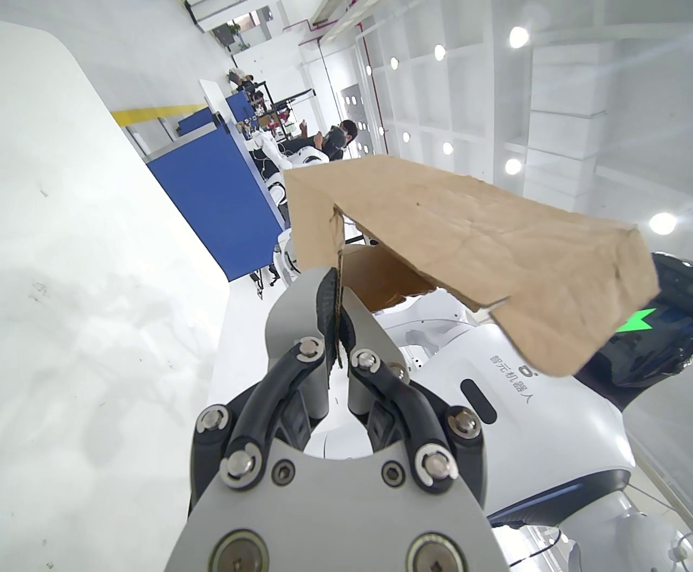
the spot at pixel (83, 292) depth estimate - 0.30m
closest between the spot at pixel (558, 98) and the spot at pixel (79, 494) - the spot at pixel (79, 494)
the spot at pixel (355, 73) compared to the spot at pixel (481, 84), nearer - the spot at pixel (481, 84)
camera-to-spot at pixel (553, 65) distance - 3.77m
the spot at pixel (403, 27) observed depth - 5.10m
